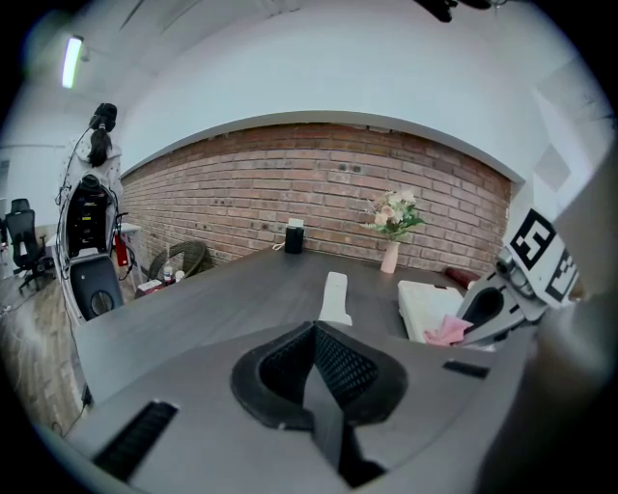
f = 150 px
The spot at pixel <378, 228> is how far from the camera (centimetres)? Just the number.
47.0
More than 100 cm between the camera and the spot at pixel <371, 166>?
no
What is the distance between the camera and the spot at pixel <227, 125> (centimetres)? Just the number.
62.9
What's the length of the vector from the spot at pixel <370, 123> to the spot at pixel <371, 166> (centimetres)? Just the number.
21.0
